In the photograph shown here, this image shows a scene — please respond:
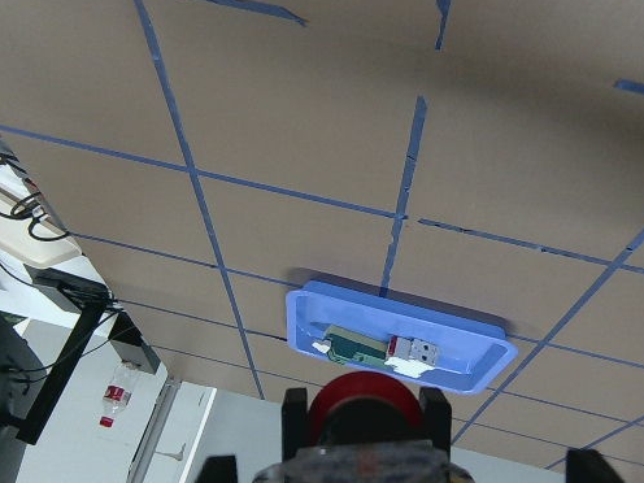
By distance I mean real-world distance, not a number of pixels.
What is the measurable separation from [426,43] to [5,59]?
0.415 m

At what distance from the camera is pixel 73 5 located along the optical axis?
518 millimetres

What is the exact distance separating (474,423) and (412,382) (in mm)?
320

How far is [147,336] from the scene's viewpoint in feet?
4.226

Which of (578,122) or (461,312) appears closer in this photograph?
(578,122)

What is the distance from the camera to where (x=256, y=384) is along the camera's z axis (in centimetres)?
141.3

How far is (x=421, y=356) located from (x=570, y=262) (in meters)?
0.340

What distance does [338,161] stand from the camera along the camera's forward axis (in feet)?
1.983

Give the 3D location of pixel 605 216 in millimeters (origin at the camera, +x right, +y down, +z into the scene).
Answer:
(275, -25, 567)

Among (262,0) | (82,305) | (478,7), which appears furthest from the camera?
(82,305)

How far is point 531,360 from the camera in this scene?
2.964ft

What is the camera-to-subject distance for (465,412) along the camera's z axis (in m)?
1.212

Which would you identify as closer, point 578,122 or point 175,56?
point 578,122

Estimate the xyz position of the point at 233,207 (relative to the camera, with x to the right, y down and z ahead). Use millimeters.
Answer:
(-107, -42, 736)

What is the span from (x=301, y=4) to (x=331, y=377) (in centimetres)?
89.4

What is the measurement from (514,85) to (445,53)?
60mm

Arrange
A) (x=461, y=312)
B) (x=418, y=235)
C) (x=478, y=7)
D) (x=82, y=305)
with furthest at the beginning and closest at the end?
(x=82, y=305), (x=461, y=312), (x=418, y=235), (x=478, y=7)

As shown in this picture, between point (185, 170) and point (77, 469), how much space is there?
1.845m

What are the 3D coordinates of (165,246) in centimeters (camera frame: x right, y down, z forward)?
(-22.5, 0.7, 88.1)

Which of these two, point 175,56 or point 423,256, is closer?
point 175,56

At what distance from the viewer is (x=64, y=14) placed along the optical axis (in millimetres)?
530

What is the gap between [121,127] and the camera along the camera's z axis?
65.3 centimetres

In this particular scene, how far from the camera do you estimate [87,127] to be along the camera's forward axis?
2.199 ft
